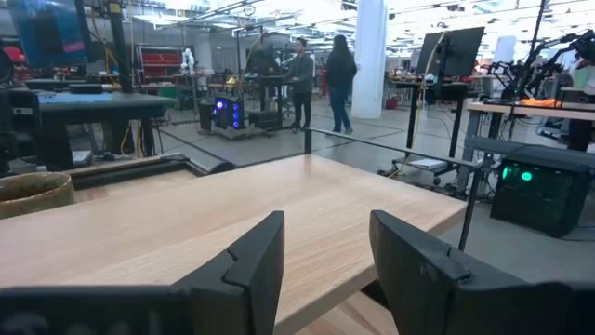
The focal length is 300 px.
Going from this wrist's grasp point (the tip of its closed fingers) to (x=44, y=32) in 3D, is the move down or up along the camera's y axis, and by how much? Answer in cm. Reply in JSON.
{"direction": "up", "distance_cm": 45.0}

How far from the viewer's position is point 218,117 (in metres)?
4.782

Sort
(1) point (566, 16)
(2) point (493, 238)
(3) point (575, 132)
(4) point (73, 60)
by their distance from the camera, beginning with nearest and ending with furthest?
(4) point (73, 60), (2) point (493, 238), (3) point (575, 132), (1) point (566, 16)

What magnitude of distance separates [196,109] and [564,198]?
4891mm

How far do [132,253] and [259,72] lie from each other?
4655mm

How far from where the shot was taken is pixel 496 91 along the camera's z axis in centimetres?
291.2

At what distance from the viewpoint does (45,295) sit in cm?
3.5

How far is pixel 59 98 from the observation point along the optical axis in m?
1.012

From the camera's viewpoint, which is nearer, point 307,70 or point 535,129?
point 535,129

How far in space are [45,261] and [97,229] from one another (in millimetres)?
38

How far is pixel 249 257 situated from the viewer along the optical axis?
69mm

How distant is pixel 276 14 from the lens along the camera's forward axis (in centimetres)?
485.2

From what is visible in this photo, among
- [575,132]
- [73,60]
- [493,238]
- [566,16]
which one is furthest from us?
[566,16]

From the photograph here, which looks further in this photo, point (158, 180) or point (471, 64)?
point (471, 64)

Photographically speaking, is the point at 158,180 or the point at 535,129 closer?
the point at 158,180

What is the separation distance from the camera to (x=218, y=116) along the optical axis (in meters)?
4.774

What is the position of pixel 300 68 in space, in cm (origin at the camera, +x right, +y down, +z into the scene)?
(3.1, -142.0, 426.0)

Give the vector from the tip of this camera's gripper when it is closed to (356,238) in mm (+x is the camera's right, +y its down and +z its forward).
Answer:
(27, 26, 85)

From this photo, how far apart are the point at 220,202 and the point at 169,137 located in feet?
15.393

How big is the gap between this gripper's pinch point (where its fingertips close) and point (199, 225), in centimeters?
13.1

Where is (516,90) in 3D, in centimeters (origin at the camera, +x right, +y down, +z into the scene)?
(193.2, -69.4, 265.0)

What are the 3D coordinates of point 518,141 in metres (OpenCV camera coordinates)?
(1.885, -0.233, 2.565)

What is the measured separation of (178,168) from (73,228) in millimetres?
623

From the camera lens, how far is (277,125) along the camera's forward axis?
468.3cm

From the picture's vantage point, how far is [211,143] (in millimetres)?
4353

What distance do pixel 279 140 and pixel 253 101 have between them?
74.9cm

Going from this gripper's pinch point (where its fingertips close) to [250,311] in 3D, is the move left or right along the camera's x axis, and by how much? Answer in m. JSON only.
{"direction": "left", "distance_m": 0.020}
